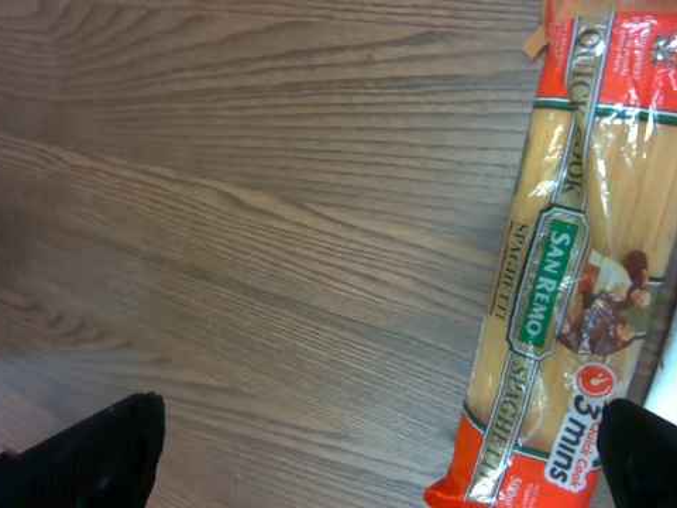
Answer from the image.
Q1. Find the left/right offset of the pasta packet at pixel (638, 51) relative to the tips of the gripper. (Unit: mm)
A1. 114 millimetres to the right

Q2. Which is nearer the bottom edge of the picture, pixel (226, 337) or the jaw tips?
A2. the jaw tips

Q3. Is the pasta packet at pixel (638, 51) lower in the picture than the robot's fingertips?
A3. no

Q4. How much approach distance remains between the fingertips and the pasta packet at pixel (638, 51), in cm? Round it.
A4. roughly 15 centimetres

